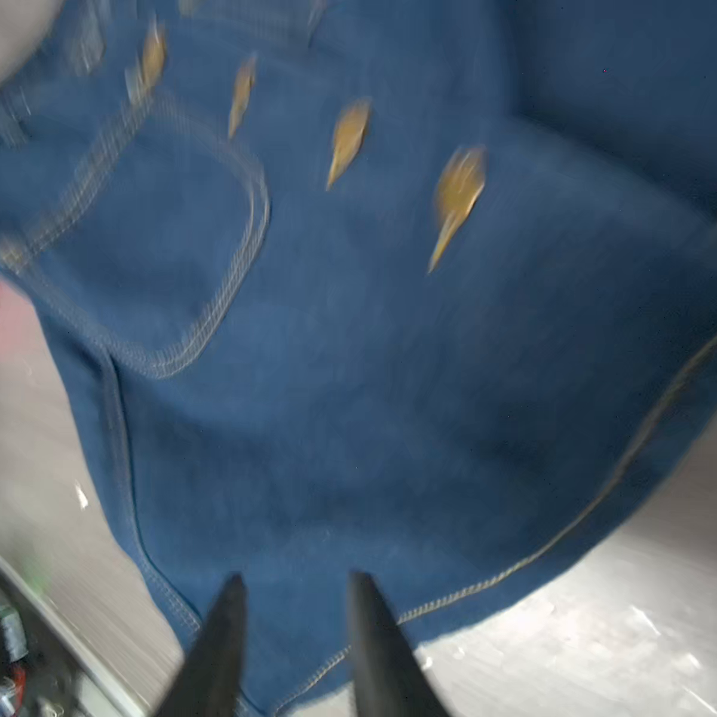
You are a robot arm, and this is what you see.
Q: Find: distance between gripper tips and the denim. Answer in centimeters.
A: 8.0 centimetres
